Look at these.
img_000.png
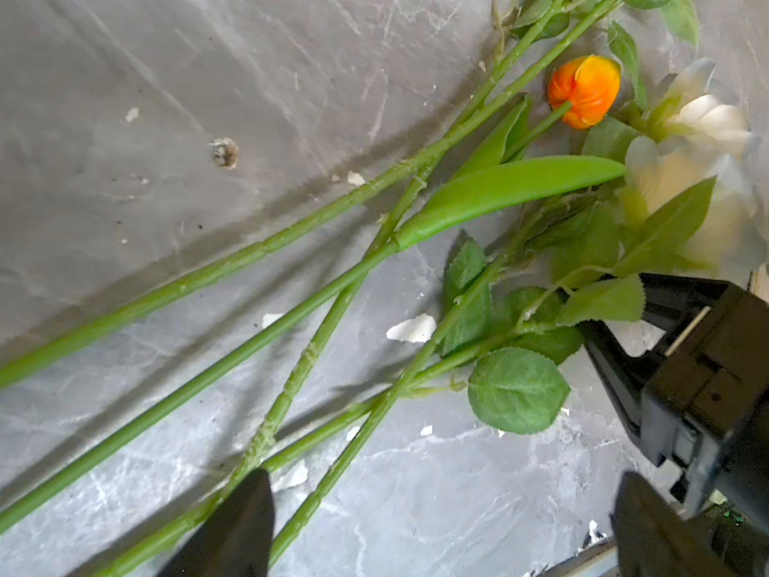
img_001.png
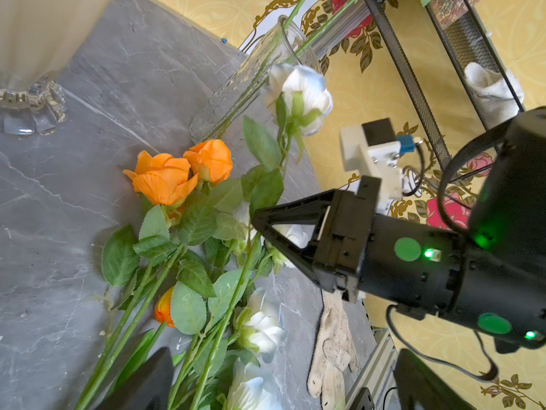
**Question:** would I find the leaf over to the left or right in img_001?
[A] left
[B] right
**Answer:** A

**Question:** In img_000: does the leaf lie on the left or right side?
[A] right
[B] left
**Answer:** A

